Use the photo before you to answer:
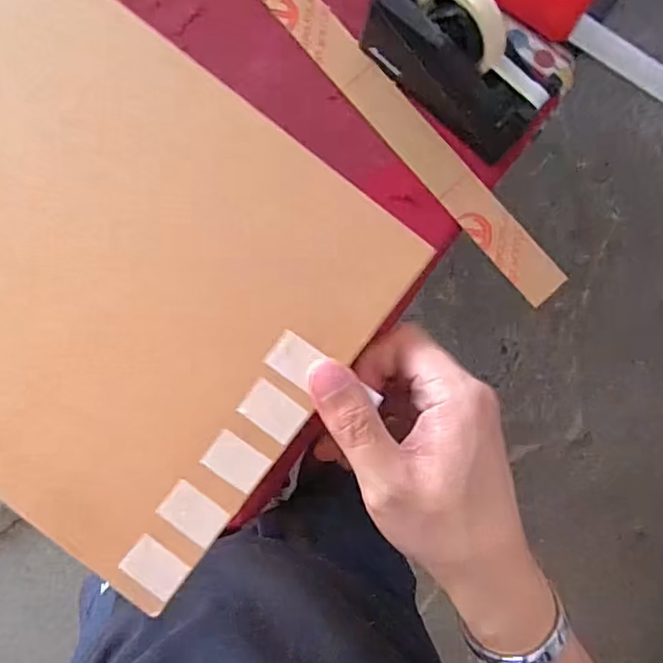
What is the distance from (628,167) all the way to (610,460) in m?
0.730

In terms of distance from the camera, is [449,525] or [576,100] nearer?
[449,525]

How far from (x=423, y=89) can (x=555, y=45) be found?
17.1 centimetres

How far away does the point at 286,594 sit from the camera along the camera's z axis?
0.427 metres

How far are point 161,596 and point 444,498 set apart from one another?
128 mm

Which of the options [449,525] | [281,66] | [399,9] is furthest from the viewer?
[281,66]

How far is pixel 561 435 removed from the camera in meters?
1.425

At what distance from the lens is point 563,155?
4.827ft

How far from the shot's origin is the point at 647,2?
165.6 centimetres

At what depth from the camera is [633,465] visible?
1.554m

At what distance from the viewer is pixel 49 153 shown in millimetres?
251

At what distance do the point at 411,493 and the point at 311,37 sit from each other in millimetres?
558

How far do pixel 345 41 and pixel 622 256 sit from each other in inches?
44.27

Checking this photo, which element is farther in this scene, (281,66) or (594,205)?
(594,205)

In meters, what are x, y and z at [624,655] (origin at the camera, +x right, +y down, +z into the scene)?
(0.776, 0.863, 1.531)

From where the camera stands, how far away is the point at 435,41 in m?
0.558

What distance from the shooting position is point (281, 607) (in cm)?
41.3

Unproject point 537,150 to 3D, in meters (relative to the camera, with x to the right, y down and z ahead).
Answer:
(0.513, -0.452, 1.455)

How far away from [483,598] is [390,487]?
0.064 m

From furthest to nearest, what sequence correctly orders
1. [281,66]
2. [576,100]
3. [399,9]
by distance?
1. [576,100]
2. [281,66]
3. [399,9]

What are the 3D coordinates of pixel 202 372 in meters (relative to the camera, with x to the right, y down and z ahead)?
(-0.060, 0.019, 0.261)

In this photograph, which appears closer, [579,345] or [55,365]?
[55,365]

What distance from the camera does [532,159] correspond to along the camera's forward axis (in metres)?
1.457
